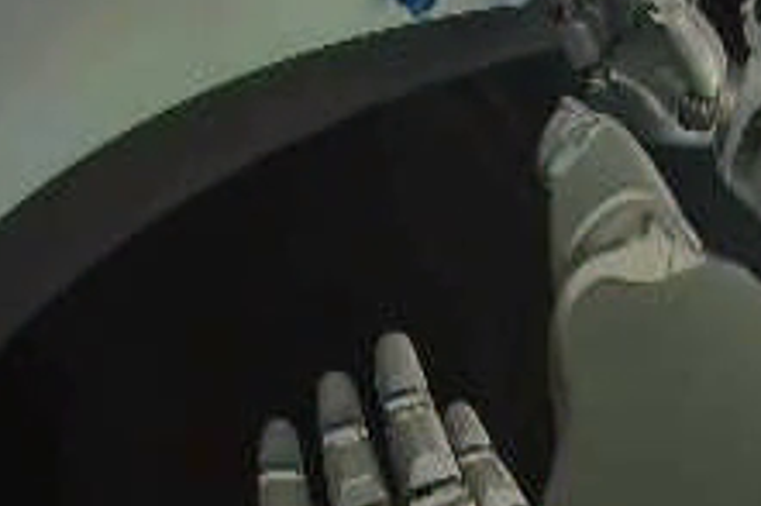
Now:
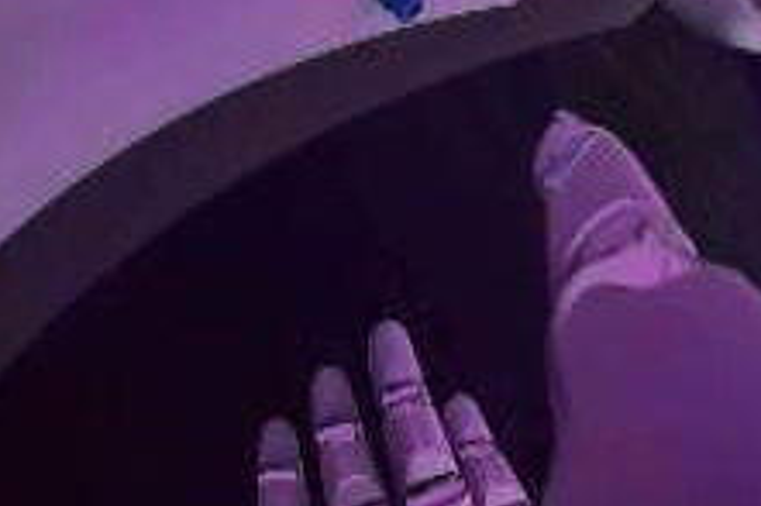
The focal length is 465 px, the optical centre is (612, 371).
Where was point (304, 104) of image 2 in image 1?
[314, 95]
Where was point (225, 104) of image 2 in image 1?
[235, 90]
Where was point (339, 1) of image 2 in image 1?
out of view
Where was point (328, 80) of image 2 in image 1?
[339, 72]
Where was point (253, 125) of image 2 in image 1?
[261, 113]
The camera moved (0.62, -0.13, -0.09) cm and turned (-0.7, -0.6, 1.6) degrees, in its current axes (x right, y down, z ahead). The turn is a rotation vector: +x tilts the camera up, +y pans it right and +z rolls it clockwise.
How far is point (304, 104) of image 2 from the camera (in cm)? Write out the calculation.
In image 1: (314, 95)
Lens distortion: too large to triangulate
Depth ≈ 23.2 cm
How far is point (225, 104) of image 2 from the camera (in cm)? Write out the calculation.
In image 1: (235, 90)
Lens distortion: too large to triangulate
Depth ≈ 16.9 cm
